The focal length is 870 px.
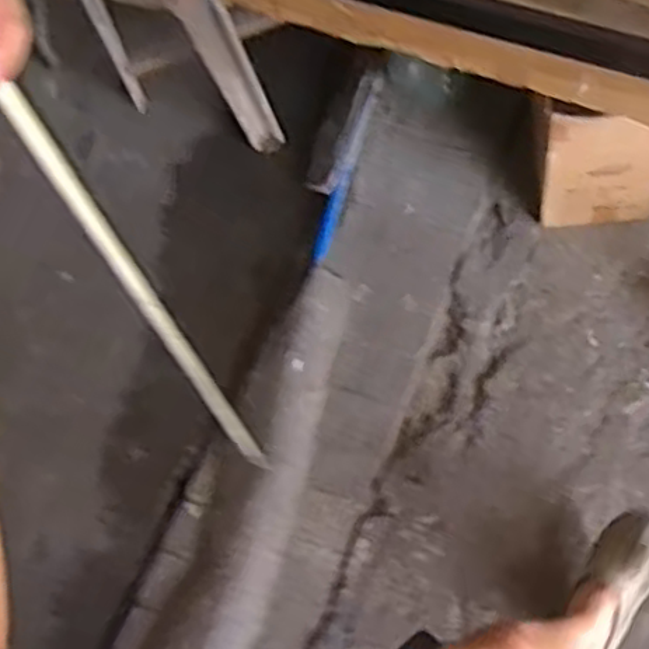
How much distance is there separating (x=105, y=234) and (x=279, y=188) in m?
1.351

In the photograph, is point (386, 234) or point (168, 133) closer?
point (386, 234)

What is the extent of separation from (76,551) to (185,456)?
0.721 ft

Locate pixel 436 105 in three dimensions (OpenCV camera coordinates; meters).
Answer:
(0.225, -0.428, 1.681)

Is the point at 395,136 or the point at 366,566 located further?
the point at 395,136

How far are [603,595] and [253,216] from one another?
3.139ft

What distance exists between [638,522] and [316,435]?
55.3 centimetres

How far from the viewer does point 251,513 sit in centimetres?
147.9

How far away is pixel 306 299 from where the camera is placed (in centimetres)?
156.0

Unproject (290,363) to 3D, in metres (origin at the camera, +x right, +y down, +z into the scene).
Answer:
(-0.046, 0.067, 1.525)

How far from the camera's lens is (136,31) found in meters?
1.634

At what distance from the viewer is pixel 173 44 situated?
5.386ft

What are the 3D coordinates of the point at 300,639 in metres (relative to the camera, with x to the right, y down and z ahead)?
(-0.027, 0.493, 1.401)

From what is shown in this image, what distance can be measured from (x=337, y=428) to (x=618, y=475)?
48.1cm

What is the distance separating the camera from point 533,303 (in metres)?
1.521

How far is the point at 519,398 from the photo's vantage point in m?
1.472

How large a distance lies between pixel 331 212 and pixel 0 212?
538 millimetres

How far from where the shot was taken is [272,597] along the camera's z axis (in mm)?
1427

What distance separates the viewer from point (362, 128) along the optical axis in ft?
5.555

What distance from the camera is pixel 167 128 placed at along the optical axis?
1.744 m
